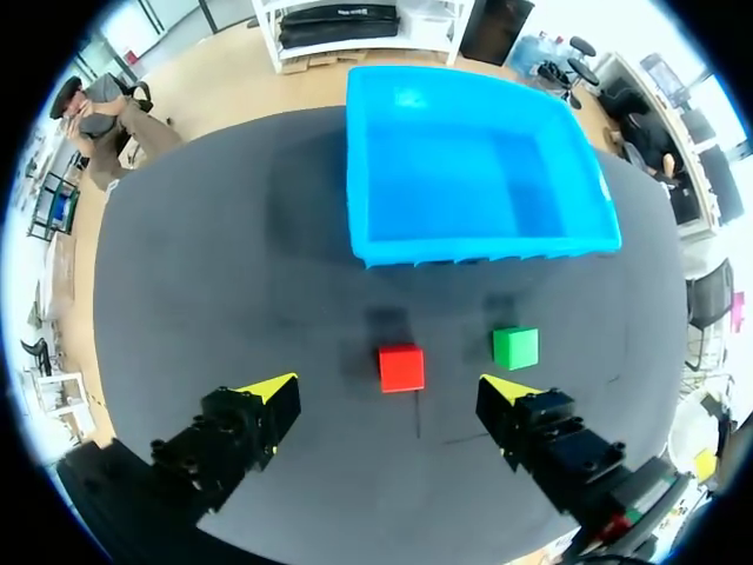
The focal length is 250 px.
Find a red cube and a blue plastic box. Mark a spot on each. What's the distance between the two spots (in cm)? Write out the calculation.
Red cube: pixel (401, 361), depth ≈ 16.5 cm
Blue plastic box: pixel (472, 165), depth ≈ 21.0 cm
Difference in the image plane ≈ 18.5 cm
Depth difference = 21.0 − 16.5 = 4.5 cm
Distance = √(difference in the image plane² + depth difference²) = √(18.5² + 4.5²) = 19.0 cm
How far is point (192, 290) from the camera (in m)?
0.185
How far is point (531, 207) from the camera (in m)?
0.211
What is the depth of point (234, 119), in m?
0.231
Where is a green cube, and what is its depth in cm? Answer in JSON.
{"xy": [515, 344], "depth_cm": 17.0}
